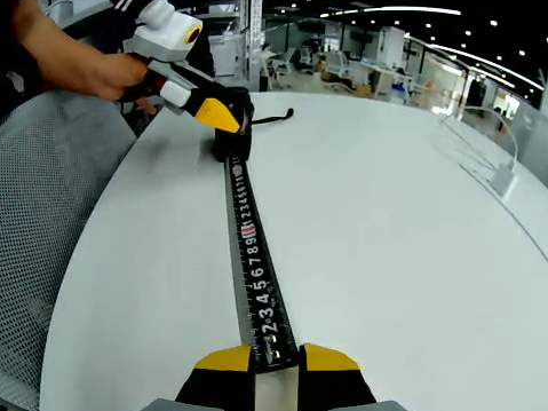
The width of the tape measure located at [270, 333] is 2.5 centimeters.
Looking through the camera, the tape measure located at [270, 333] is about 12.0 centimeters away.
